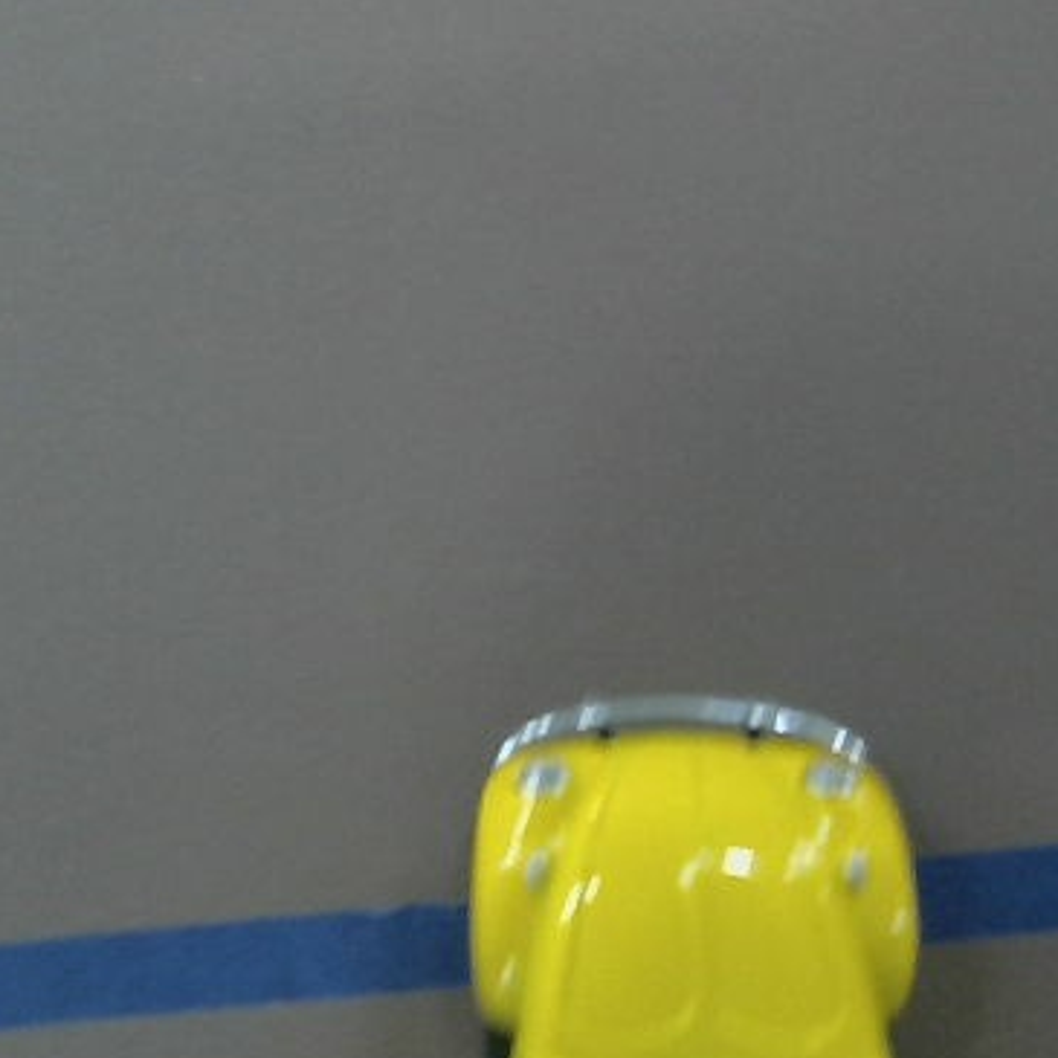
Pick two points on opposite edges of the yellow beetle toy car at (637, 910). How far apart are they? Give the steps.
Physical span ≈ 5.0 cm
Opposite edges: (471, 910), (917, 910)
Span in pixels = 917 - 471 = 446 px
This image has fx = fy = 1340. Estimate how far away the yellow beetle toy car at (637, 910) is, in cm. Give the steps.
Distance from the camera = focal length · physical span / span in pixels = 1340 · 5.0 / 446 = 15.0 cm
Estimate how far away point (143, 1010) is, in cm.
17.7
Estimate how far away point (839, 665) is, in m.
0.182
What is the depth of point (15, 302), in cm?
19.2
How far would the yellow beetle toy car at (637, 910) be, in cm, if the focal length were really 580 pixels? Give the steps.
Distance from the camera = focal length · physical span / span in pixels = 580 · 5.0 / 446 = 6.5 cm
